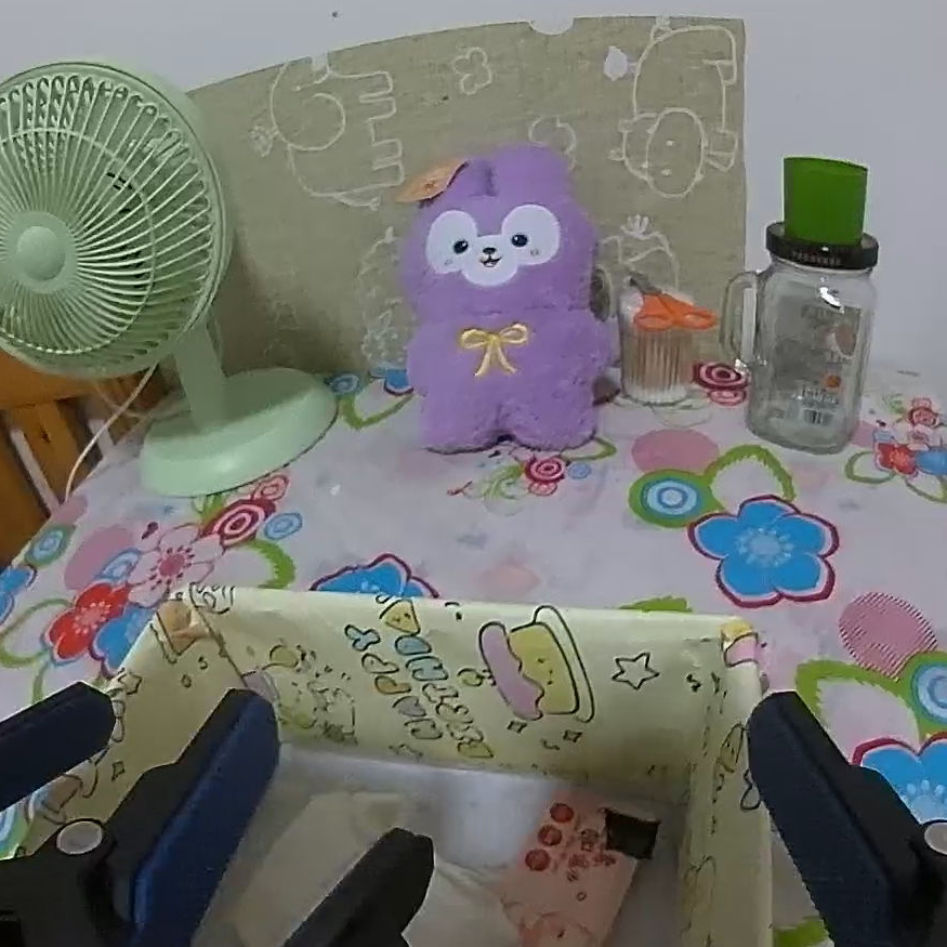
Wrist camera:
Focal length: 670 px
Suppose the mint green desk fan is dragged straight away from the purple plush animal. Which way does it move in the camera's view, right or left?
left
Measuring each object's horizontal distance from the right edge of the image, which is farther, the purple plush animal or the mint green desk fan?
the mint green desk fan
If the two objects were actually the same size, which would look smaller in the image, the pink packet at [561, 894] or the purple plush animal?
the purple plush animal
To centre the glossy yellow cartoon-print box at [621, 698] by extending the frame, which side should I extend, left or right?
right
